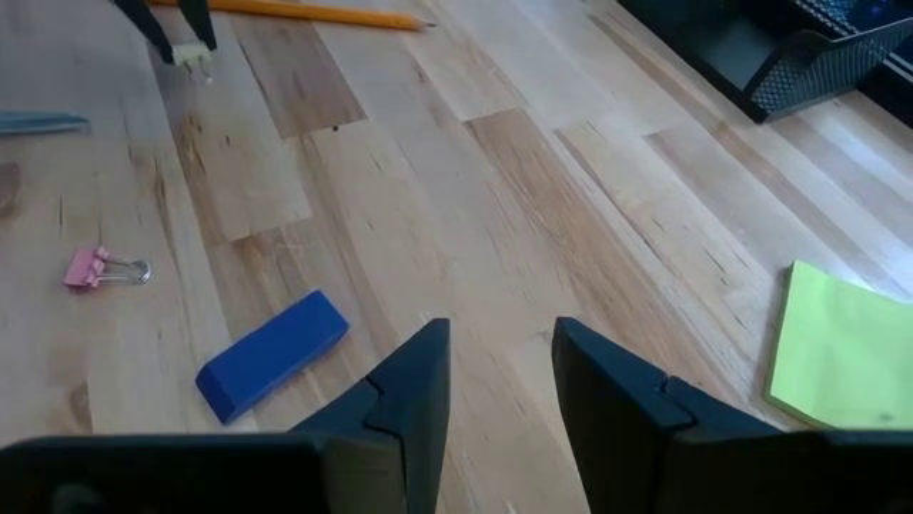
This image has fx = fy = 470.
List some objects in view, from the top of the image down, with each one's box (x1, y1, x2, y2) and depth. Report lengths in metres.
black mesh tray: [621, 0, 913, 123], 0.264 m
pink binder clip: [64, 247, 151, 288], 0.166 m
green sticky note pad: [767, 261, 913, 430], 0.188 m
blue eraser: [195, 291, 348, 424], 0.151 m

